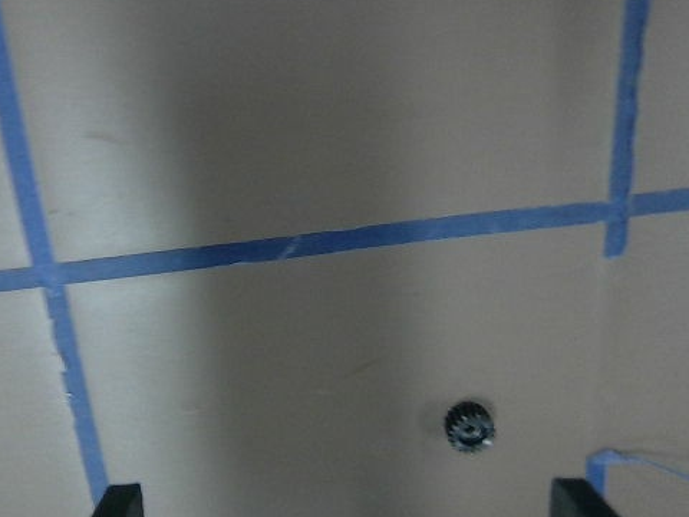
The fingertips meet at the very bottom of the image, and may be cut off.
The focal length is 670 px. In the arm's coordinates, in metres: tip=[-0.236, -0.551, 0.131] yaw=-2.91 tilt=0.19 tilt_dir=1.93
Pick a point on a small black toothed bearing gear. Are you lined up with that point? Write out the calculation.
Small black toothed bearing gear: at (470, 427)
Going straight down, the gripper lands at: (312, 293)
Offset right in the picture ~ 0.073 m
Offset up in the picture ~ -0.069 m
Picture right, in the arm's axes = (cos(yaw), sin(yaw)) = (cos(-2.91), sin(-2.91)) = (-0.973, -0.230)
Picture up, in the arm's axes = (-sin(yaw), cos(yaw)) = (0.230, -0.973)
Move = offset right * picture right + offset up * picture up = 0.073 * (-0.973, -0.230) + (-0.069) * (0.230, -0.973) = (-0.087, 0.050) m
Goal = tip + move = (-0.236, -0.551) + (-0.087, 0.050) = (-0.323, -0.501) m
Distance to move = sqrt((-0.087)**2 + 0.050**2) = 0.100 m
Lined up (within 0.02 m)? 0.100 >= 0.02, so no
